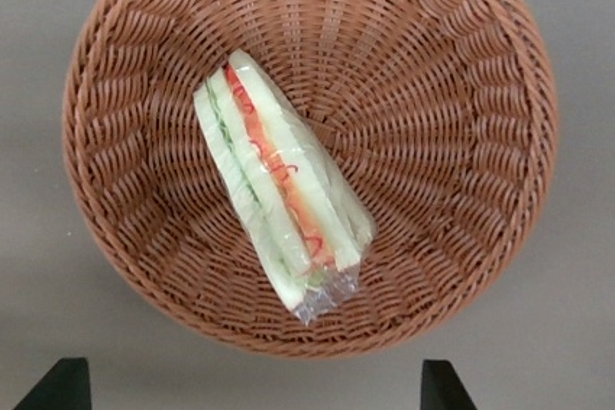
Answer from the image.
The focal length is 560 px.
Operator: The sandwich located at (281, 184) closer than 30 cm to the fingertips?
Options: No | Yes
Robot: Yes
